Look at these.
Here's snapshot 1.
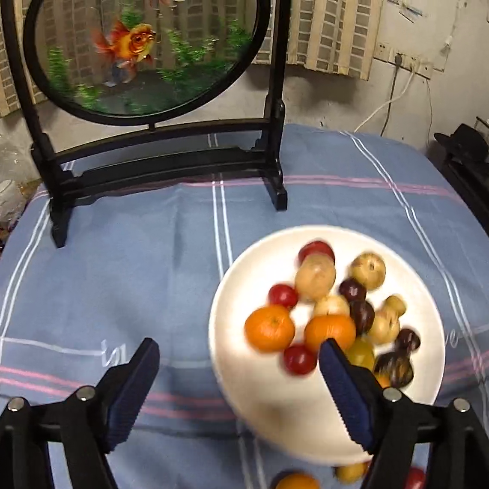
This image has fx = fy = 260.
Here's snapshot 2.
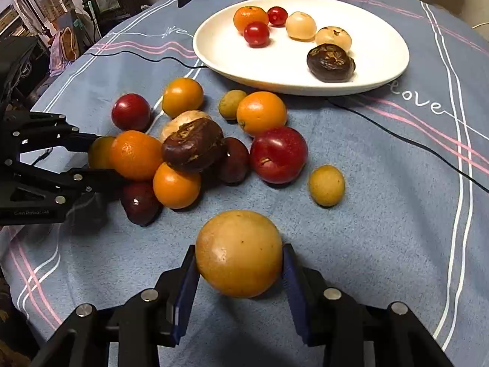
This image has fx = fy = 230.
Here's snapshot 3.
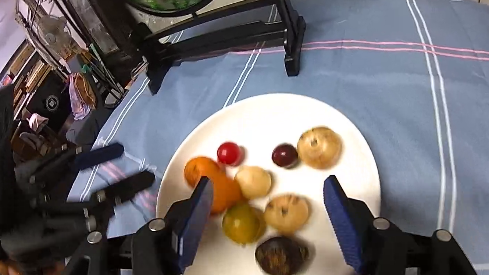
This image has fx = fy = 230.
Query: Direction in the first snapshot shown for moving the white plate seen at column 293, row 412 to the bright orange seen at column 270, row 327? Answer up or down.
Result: up
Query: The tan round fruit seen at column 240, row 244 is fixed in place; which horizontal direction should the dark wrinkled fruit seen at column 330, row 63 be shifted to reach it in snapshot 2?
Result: left
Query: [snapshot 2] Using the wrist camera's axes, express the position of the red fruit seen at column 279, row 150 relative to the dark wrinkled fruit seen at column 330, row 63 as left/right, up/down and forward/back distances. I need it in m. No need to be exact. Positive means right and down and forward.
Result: (-0.06, 0.09, -0.04)
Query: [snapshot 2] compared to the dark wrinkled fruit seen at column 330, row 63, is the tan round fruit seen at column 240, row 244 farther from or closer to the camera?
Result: closer
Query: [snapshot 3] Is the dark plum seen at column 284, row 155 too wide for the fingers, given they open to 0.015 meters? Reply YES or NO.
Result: YES
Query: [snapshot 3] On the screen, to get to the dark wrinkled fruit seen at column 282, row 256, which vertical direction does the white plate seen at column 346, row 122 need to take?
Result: down
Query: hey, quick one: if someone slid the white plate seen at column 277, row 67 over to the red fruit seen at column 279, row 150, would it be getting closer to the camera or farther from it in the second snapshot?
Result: closer
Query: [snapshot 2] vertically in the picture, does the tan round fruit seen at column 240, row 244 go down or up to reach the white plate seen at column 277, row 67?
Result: up
